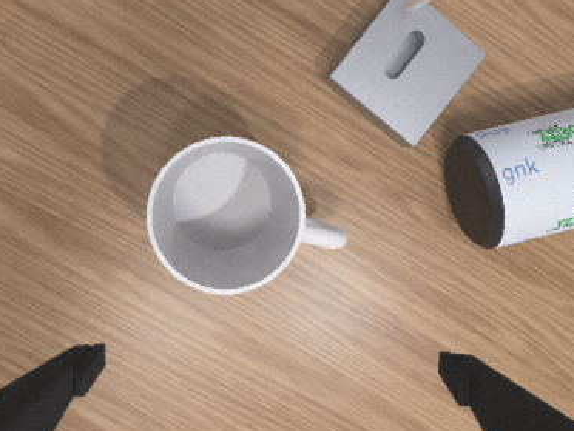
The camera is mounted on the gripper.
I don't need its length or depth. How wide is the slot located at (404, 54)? 0.4 in.
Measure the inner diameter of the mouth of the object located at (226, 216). 2.8 in.
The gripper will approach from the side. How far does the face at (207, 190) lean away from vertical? 90 deg.
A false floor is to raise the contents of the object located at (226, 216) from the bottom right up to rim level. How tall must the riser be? 2.7 in.
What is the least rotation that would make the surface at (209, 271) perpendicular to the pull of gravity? 86 deg.
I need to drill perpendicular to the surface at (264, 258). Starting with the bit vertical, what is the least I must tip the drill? 86 deg.
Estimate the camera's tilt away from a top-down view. 10 deg.
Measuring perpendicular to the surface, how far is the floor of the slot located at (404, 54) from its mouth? 0.5 in.
